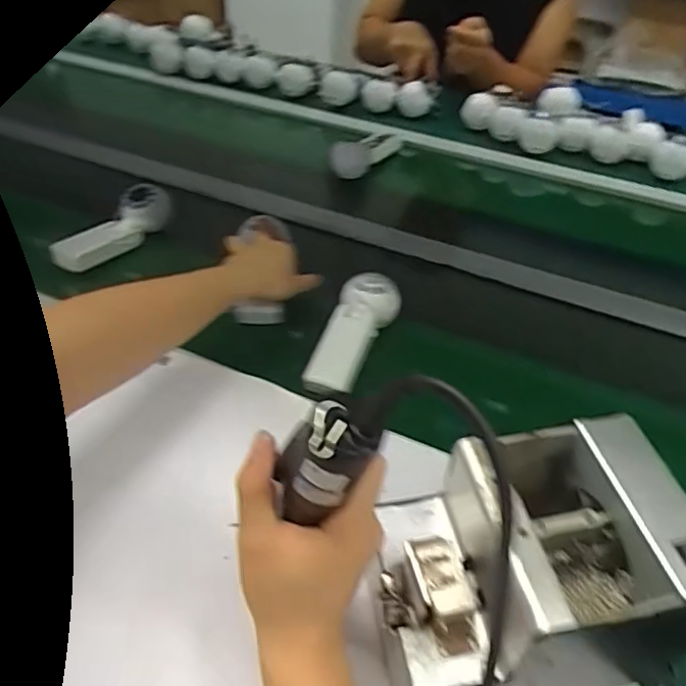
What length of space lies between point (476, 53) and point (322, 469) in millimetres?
1213

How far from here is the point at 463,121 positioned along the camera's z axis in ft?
3.906

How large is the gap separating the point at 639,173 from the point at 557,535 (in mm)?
904

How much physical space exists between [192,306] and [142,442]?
134mm

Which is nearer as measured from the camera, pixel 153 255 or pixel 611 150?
pixel 153 255

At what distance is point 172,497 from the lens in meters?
0.509

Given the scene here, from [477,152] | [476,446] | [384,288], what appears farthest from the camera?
[477,152]

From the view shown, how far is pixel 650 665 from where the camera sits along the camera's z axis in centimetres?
39.9

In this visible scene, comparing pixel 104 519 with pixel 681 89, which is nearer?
pixel 104 519

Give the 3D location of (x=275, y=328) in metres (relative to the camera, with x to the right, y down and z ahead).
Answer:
(-0.082, -0.018, 0.713)

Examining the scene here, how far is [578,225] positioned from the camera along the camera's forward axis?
1.156 m

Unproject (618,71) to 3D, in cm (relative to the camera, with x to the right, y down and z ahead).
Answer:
(110.8, -109.1, 238.6)

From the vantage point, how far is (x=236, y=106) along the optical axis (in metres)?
1.409

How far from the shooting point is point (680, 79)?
7.616 ft

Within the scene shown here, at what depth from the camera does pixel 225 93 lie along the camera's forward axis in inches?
55.95

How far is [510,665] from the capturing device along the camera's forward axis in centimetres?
33.5

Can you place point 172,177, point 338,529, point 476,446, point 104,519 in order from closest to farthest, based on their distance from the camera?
point 338,529 < point 476,446 < point 104,519 < point 172,177

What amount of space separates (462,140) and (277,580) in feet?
3.482

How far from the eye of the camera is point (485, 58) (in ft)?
4.127

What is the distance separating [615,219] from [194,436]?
2.994ft

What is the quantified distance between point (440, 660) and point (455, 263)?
58.3 cm

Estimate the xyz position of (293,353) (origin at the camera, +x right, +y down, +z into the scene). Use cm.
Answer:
(-5.8, 1.2, 69.0)
